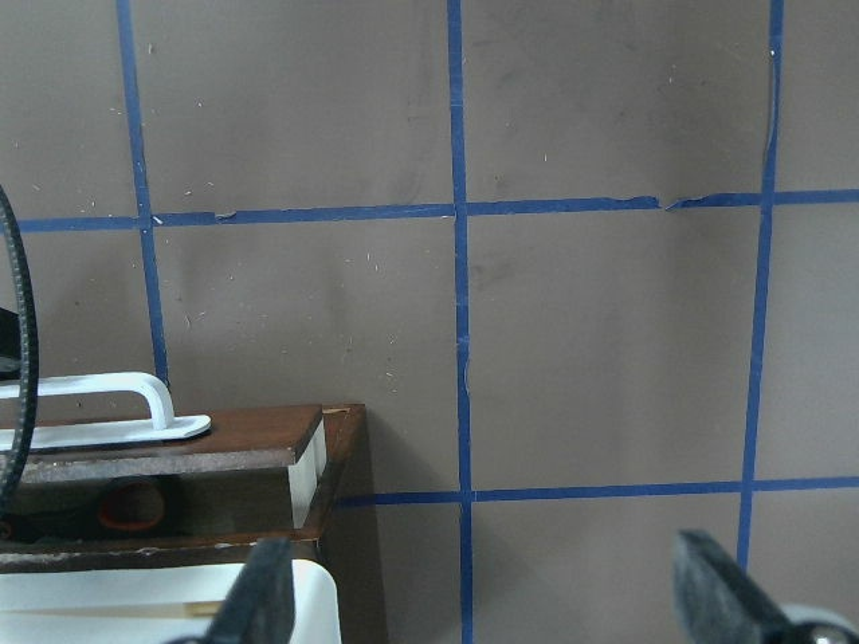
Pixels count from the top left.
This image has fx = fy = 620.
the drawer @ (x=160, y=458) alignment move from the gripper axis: Left: 6.6 inches, down: 1.5 inches
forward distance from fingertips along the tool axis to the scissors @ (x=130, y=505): 8.0 inches
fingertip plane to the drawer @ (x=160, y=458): 7.4 inches
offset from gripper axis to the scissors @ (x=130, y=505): Left: 7.7 inches, down: 2.9 inches
